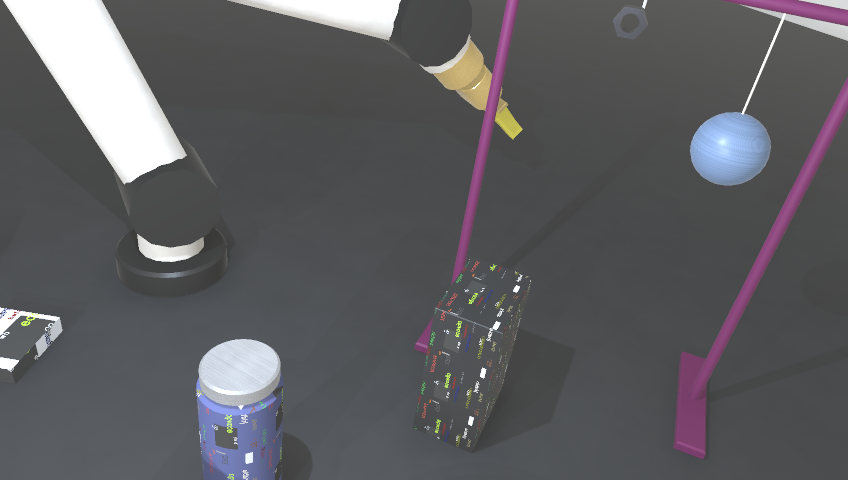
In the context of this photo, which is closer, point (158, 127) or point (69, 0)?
point (69, 0)

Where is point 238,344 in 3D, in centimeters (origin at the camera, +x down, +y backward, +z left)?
(8.1, -49.0, 14.4)

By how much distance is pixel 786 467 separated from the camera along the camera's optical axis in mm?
661

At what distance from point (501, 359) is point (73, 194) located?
0.691 m

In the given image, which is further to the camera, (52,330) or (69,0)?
(52,330)

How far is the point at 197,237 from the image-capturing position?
29.09 inches

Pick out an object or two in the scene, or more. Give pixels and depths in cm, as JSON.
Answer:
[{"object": "jar", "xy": [240, 411], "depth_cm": 45.8}, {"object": "nut", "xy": [630, 33], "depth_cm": 55.6}]

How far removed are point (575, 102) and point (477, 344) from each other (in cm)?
117.5

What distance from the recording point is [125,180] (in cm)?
69.7

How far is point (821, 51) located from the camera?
2.591 m

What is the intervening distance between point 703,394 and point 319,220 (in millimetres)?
568

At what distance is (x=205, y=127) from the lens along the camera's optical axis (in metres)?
1.171

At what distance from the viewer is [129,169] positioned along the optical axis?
680mm

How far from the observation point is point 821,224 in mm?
1179

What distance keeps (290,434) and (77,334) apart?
0.890 feet

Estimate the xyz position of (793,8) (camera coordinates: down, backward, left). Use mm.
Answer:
(-187, -509, -298)

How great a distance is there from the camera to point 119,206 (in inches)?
35.72

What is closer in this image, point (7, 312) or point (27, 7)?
point (27, 7)
